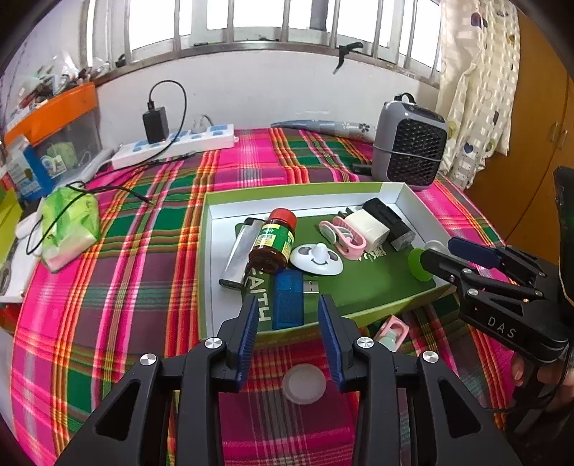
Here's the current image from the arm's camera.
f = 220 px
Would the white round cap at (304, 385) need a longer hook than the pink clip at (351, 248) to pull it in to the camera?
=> no
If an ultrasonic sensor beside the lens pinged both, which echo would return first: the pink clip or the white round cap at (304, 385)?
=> the white round cap
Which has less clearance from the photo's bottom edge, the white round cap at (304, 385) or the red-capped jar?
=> the white round cap
